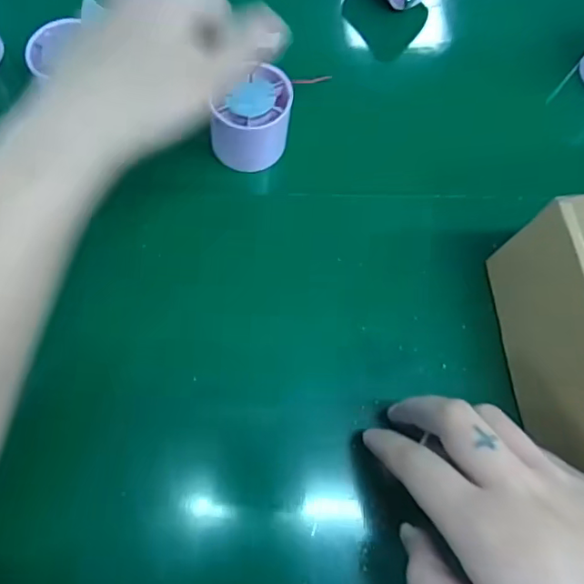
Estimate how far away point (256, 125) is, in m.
0.346
